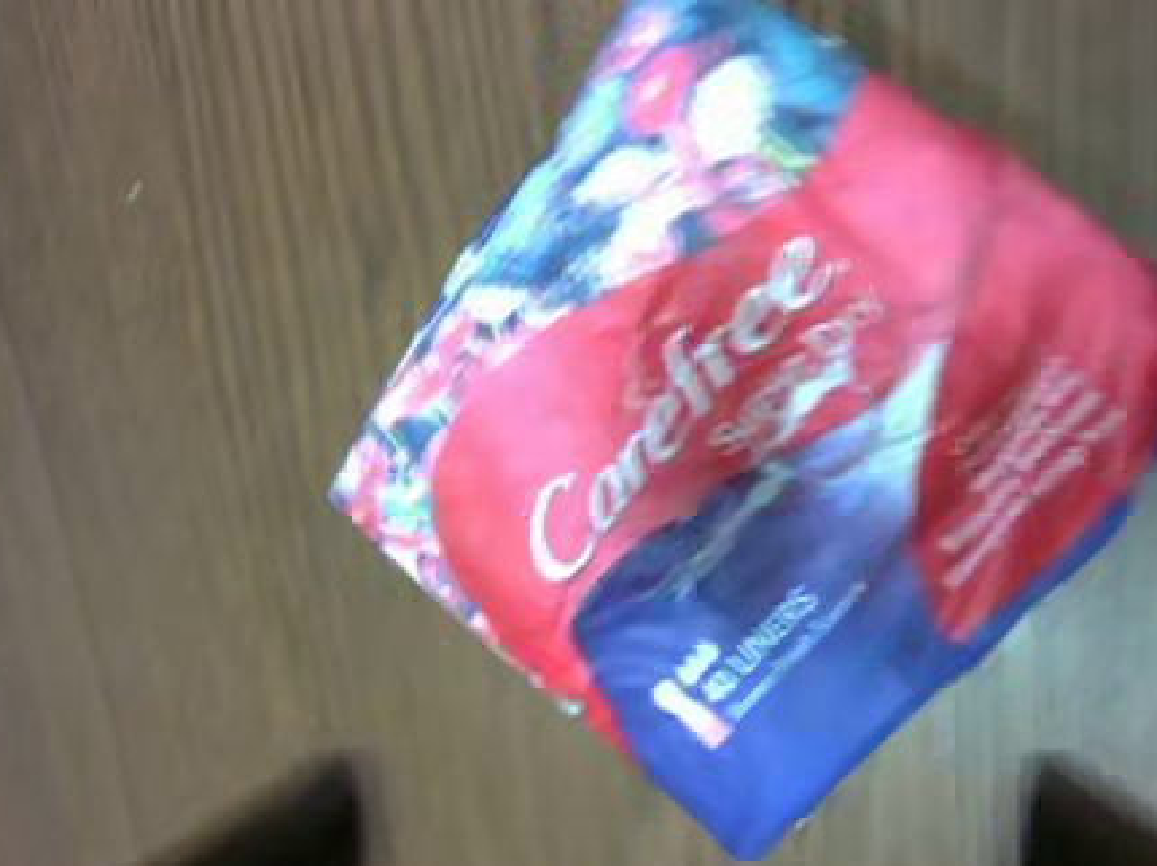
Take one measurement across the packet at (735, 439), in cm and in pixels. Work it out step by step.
Actual span ≈ 12.5 cm
Edge pixels: (540, 688), (976, 134)
Span in pixels = √((976 − 540)² + (688 − 134)²) = 705 px
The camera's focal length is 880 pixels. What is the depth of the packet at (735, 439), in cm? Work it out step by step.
Distance = focal length × actual span / span in pixels = 880 × 12.5 / 705 = 15.6 cm
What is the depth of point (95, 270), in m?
0.261
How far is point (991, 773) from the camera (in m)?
0.206
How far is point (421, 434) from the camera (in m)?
0.165
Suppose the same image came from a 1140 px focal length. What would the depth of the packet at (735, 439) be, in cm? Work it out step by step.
Distance = focal length × actual span / span in pixels = 1140 × 12.5 / 705 = 20.2 cm
